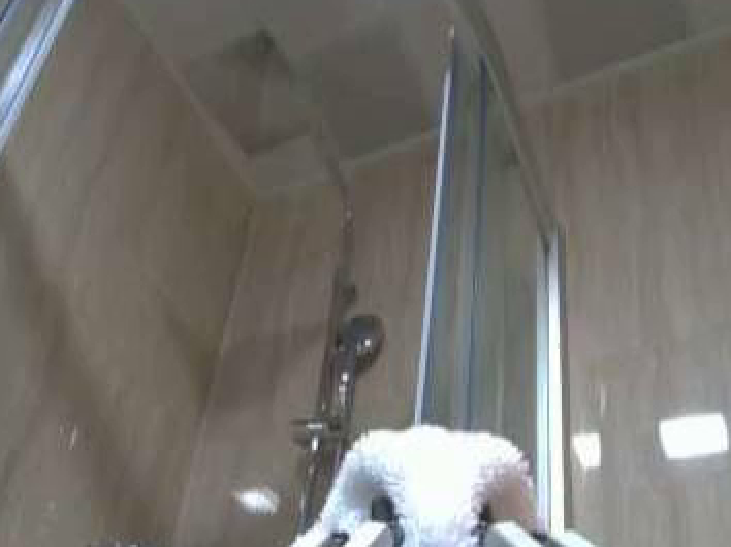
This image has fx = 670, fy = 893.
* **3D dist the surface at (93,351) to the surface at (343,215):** 2.1 ft.
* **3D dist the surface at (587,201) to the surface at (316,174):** 2.5 ft.
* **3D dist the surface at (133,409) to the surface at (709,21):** 4.5 ft.
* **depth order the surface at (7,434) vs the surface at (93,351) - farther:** The surface at (93,351).
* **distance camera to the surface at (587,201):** 4.6 ft.
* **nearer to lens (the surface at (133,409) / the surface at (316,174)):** The surface at (133,409).
